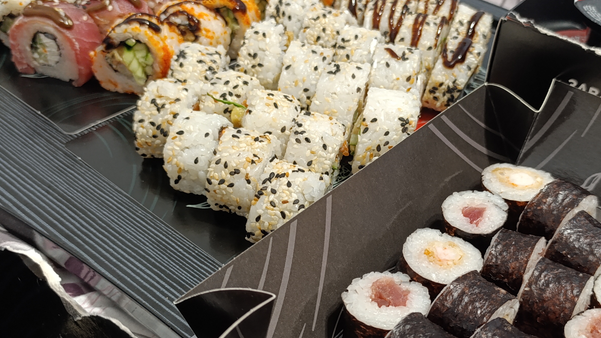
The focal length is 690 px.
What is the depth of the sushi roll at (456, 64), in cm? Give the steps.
Opposite edges: (480, 11), (438, 111)
Real span ~ 6.6 cm
Apparent span = sqrt((480 - 438)**2 + (111 - 11)**2) = 108 px
Depth = focal length * real span / apparent span = 690 * 6.6 / 108 = 42.2 cm
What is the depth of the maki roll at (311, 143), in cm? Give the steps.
Opposite edges: (327, 115), (310, 169)
Real span ~ 2.9 cm
Apparent span = sqrt((327 - 310)**2 + (169 - 115)**2) = 57 px
Depth = focal length * real span / apparent span = 690 * 2.9 / 57 = 35.1 cm
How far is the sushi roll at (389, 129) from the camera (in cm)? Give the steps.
Opposite edges: (387, 89), (355, 172)
Real span ~ 4.7 cm
Apparent span = sqrt((387 - 355)**2 + (172 - 89)**2) = 89 px
Depth = focal length * real span / apparent span = 690 * 4.7 / 89 = 36.4 cm
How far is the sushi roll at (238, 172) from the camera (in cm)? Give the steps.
Opposite edges: (254, 131), (223, 209)
Real span ~ 4.0 cm
Apparent span = sqrt((254 - 223)**2 + (209 - 131)**2) = 84 px
Depth = focal length * real span / apparent span = 690 * 4.0 / 84 = 32.9 cm
